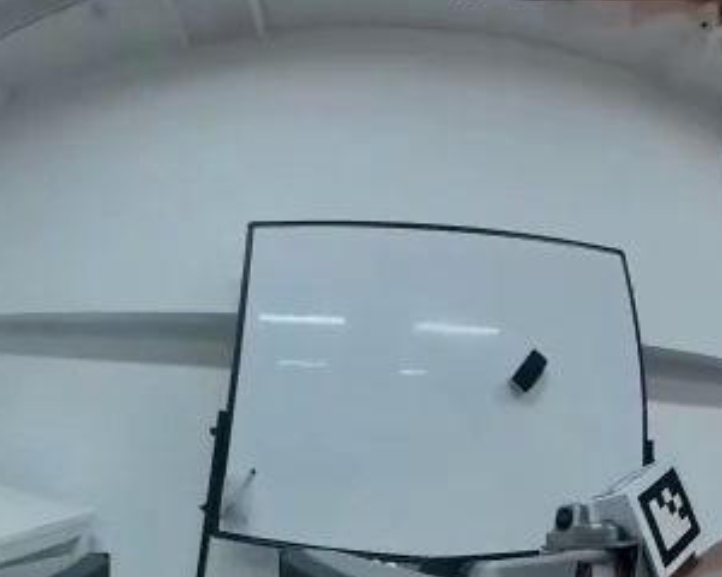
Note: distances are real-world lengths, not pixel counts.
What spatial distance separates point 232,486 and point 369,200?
1070 mm

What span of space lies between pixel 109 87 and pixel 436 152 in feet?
5.617

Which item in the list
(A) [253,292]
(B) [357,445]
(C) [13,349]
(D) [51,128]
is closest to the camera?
(B) [357,445]

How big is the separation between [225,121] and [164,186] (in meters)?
0.413

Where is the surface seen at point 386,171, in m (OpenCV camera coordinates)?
(0.107, -0.439, 1.460)

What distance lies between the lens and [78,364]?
1.126 metres

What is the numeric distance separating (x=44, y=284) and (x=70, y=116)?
1090mm

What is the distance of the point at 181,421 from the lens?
1093 millimetres

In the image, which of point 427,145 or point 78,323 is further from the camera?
point 427,145

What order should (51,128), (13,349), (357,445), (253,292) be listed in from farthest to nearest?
(51,128), (13,349), (253,292), (357,445)

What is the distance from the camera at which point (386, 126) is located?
1.568m

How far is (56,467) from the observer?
929mm

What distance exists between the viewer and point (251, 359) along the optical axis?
3.027 feet

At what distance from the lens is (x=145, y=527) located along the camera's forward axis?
0.911 m

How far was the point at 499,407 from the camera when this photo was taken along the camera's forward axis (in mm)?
960

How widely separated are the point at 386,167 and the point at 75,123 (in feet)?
5.214

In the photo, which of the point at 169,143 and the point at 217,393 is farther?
the point at 169,143

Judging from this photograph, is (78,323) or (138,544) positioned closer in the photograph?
(138,544)

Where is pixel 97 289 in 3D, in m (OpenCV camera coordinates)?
(-0.962, -0.039, 1.134)

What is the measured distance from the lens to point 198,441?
1.073 metres

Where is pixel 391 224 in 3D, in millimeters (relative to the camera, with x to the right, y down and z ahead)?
(91, -187, 1149)

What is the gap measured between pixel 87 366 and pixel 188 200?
0.793 meters

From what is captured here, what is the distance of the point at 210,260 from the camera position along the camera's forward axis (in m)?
1.227
